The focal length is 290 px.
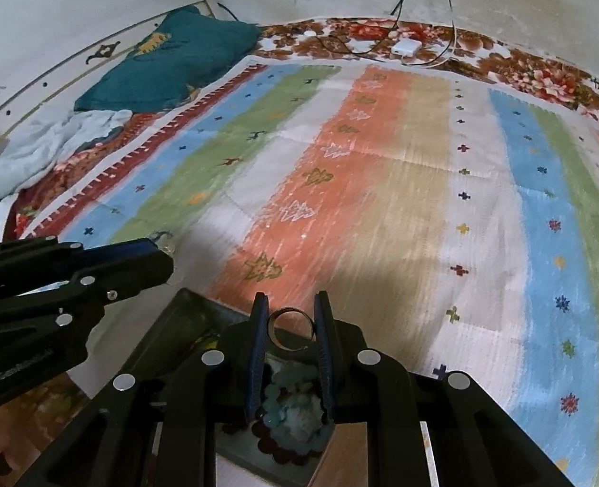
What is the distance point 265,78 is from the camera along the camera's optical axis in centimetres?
66.9

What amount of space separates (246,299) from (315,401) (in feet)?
0.387

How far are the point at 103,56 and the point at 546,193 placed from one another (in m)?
1.201

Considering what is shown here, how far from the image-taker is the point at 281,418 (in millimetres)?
188

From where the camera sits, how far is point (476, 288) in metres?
0.244

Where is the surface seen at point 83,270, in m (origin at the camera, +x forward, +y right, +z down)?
(0.107, -0.099, 0.013)

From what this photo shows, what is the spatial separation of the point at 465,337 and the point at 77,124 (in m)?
0.907

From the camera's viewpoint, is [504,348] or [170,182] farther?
[170,182]

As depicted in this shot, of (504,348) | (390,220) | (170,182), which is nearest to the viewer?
(504,348)

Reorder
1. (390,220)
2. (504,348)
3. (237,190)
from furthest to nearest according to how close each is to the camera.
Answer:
(237,190)
(390,220)
(504,348)

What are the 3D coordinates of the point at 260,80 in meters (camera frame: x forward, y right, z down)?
(0.665, -0.100, -0.418)

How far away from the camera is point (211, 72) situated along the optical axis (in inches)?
27.69

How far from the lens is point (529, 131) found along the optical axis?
414 millimetres

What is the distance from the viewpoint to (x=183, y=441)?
4.9 centimetres

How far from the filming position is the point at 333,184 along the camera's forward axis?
14.39 inches

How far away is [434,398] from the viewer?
6.6cm

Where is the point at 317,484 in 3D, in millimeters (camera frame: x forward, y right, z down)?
(155, 13, 171)

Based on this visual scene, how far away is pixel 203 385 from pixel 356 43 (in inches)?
39.51

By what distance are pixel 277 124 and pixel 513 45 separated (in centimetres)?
89.0

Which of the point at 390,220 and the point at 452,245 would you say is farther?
the point at 390,220

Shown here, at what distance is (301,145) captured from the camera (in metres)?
0.436

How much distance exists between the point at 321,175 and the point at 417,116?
24.5cm
